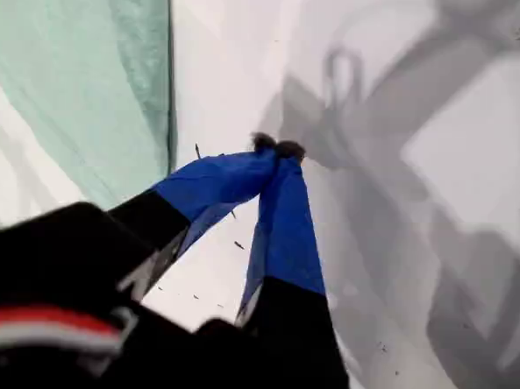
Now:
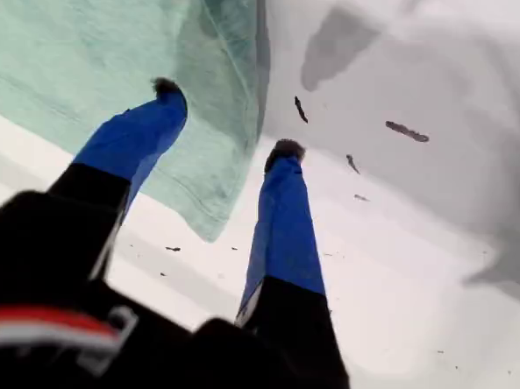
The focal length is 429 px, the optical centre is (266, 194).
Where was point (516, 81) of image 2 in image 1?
[333, 161]
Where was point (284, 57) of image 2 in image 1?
[193, 117]
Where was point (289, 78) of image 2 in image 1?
[195, 135]
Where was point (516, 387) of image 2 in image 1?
out of view
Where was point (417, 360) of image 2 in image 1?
out of view
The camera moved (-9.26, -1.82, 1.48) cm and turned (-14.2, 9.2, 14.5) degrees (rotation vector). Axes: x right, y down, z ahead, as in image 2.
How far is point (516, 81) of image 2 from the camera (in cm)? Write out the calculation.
In image 1: (333, 161)
Lens distortion: small
Corrected for the turn = (333, 161) rotated by (14.2, -9.2, -14.5) degrees = (241, 44)
Shift in x = 241 − 516 = -275 px
Pixels from centre = 241 − 266 = -25 px
Depth = (focal length × move right − pixels from centre × move ahead) / shift = (429 × (-9.26) − (-25) × 1.48) / (-275) = (-3972.54 − (-37)) / (-275) = -3935.54 / (-275) = 14.3 cm
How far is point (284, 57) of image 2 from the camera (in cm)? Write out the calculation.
In image 1: (193, 117)
Lens distortion: small
Corrected for the turn = (193, 117) rotated by (14.2, -9.2, -14.5) degrees = (77, 28)
Shift in x = 77 − 284 = -207 px
Pixels from centre = 77 − 266 = -189 px
Depth = (focal length × move right − pixels from centre × move ahead) / shift = (429 × (-9.26) − (-189) × 1.48) / (-207) = (-3972.54 − (-279.72)) / (-207) = -3692.82 / (-207) = 17.8 cm
